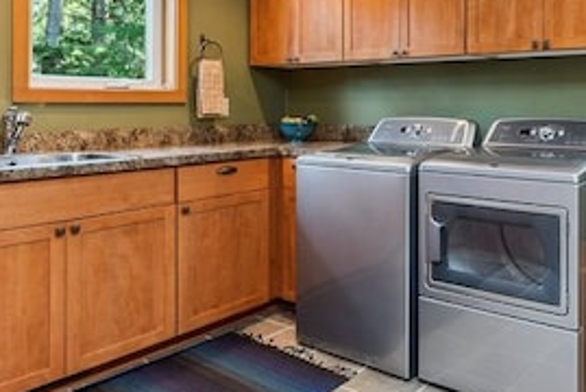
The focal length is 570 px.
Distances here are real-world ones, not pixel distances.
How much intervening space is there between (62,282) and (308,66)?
5.79 feet

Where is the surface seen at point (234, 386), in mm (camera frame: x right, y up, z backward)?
(-193, -761, -2676)

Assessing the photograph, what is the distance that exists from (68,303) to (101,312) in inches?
5.8

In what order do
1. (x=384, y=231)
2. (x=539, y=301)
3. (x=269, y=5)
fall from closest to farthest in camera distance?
1. (x=539, y=301)
2. (x=384, y=231)
3. (x=269, y=5)

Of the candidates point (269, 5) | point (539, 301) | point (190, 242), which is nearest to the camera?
point (539, 301)

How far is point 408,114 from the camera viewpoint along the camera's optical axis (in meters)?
3.28

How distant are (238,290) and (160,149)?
887mm

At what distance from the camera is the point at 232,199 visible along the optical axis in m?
3.20

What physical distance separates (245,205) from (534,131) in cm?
158

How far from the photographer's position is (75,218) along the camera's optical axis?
106 inches

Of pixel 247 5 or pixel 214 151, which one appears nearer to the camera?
pixel 214 151

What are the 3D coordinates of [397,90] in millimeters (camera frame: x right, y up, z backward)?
(630, 636, -3348)

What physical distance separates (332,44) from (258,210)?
40.0 inches

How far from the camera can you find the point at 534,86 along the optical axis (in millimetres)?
2675

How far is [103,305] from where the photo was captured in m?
2.83

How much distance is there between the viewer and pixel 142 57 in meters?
3.56

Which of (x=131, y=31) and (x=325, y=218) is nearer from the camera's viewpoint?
(x=325, y=218)

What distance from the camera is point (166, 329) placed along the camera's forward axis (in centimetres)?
303

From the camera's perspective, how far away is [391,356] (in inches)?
102

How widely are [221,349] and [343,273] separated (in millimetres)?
720

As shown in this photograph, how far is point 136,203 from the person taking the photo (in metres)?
2.84

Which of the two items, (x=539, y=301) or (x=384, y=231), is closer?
(x=539, y=301)

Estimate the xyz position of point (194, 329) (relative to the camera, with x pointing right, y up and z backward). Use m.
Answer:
(-0.42, -0.62, -3.17)
